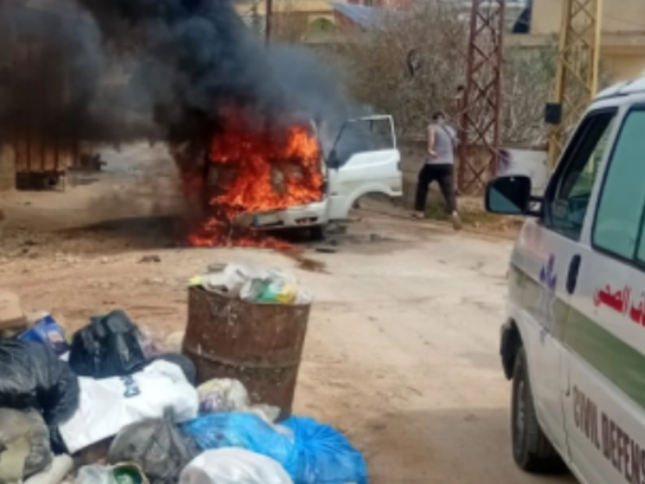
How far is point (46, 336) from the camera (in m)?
6.002
